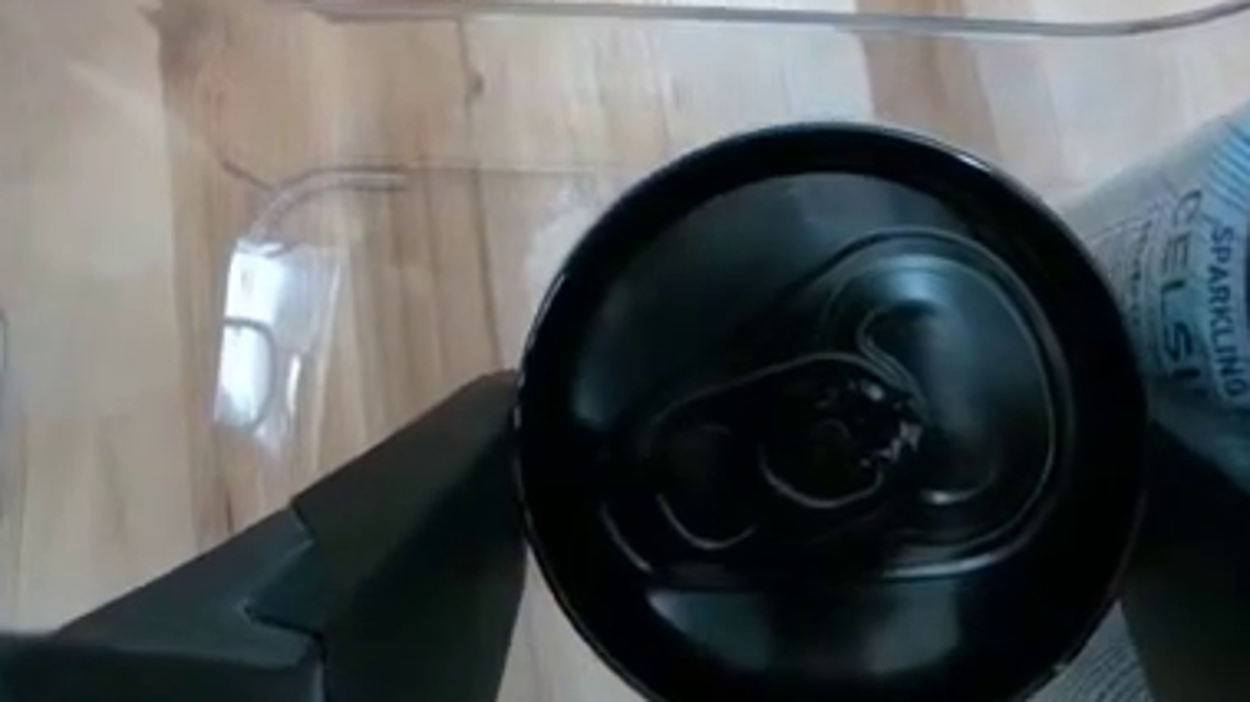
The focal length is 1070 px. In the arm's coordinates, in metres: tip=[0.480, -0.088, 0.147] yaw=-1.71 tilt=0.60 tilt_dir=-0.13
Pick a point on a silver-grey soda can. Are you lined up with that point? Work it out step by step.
Silver-grey soda can: at (822, 449)
Spot straight below the gripper: (791, 425)
Error right in the picture: about 0.001 m
Error up in the picture: about -0.004 m
Picture right, in the arm's axes = (cos(yaw), sin(yaw)) = (cos(-1.71), sin(-1.71)) = (-0.139, -0.990)
Picture up, in the arm's axes = (-sin(yaw), cos(yaw)) = (0.990, -0.139)
Move = error right * picture right + error up * picture up = 0.001 * (-0.139, -0.990) + (-0.004) * (0.990, -0.139) = (-0.004, 0.000) m
Target = tip + move = (0.480, -0.088) + (-0.004, 0.000) = (0.476, -0.088) m
Length of the move = sqrt((-0.004)^2 + 0.000^2) = 0.004 m
Lined up (within 0.02 m)? 0.004 < 0.02, so yes
